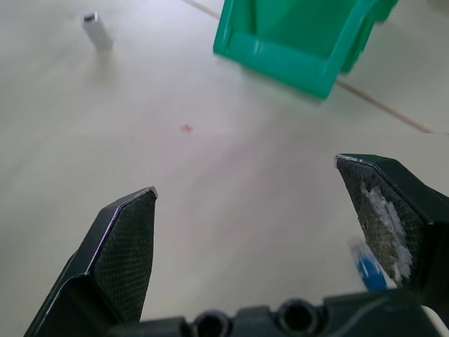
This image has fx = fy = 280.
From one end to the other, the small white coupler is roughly 47 mm.
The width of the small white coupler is 21 mm.
